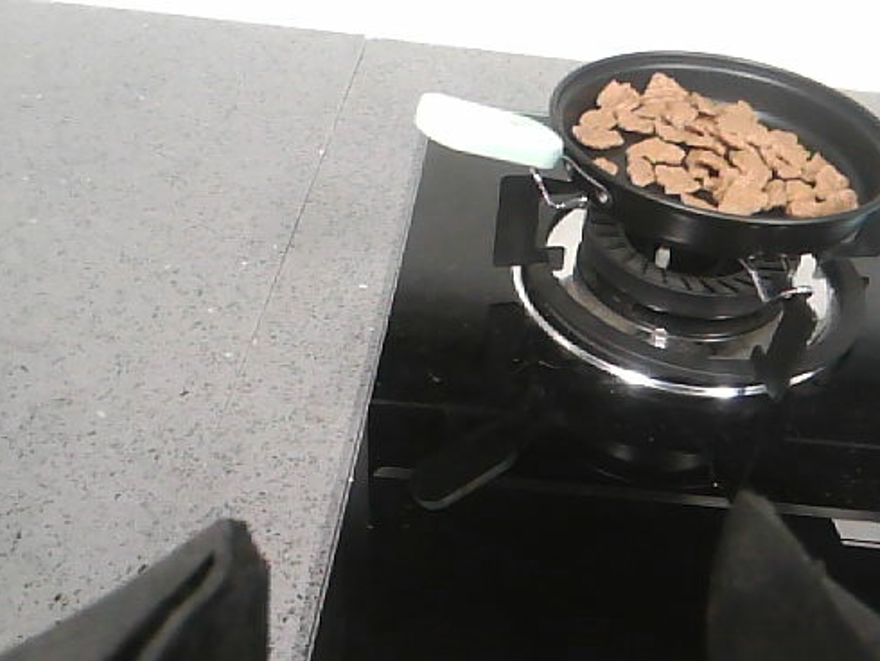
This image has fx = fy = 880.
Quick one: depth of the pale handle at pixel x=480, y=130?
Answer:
330 millimeters
